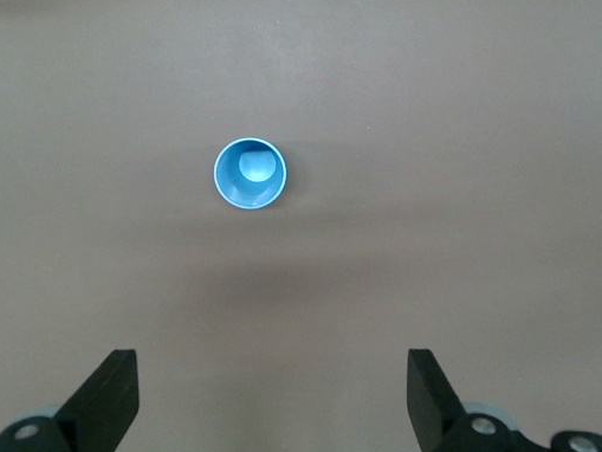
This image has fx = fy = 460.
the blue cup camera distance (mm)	583
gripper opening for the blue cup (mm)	87
